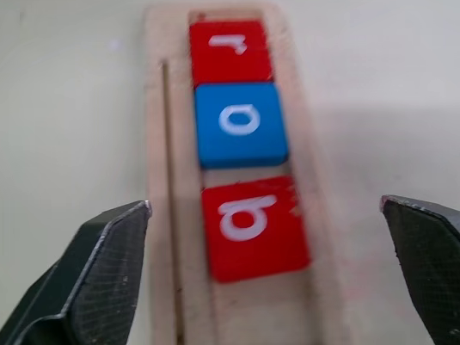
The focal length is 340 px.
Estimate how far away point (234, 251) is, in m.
0.107
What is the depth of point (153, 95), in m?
0.134
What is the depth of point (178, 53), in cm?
14.1
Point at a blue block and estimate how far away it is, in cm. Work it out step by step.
Position in the image: (238, 117)
Edges: (197, 127), (282, 122)
Apparent size = √((282 - 197)² + (127 - 122)²) = 85 px
Real size ≈ 3.1 cm
Depth = focal length × real size / apparent size = 340 × 3.1 / 85 = 12.4 cm
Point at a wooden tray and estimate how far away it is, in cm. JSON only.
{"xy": [267, 335], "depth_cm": 10.3}
